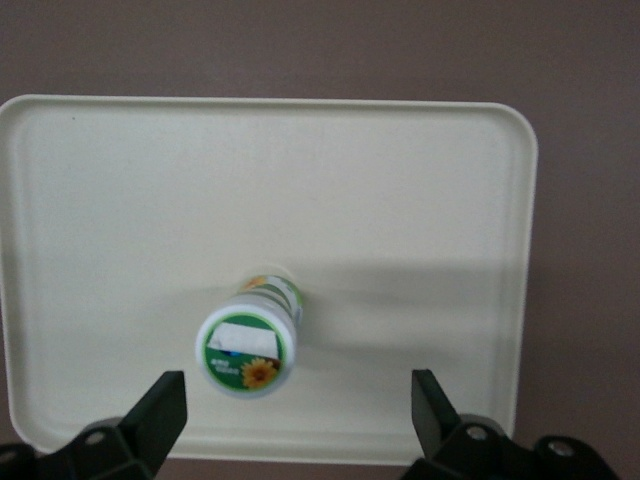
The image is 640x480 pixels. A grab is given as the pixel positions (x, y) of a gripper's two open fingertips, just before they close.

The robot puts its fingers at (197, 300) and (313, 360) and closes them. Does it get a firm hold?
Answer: Yes

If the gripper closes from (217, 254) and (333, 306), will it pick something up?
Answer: No

